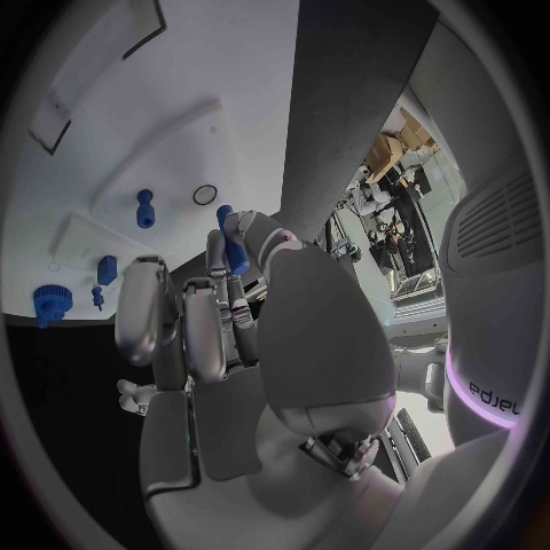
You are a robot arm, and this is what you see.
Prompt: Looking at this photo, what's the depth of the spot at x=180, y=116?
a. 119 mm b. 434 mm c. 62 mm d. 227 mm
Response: c.

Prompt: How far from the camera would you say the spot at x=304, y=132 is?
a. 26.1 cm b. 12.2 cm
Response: b.

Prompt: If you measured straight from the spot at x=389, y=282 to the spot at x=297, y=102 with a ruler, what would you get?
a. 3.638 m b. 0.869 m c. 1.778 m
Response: a.

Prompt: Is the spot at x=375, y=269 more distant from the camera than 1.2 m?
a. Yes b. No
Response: a.

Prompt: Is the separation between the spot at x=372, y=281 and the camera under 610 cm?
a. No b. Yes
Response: b.

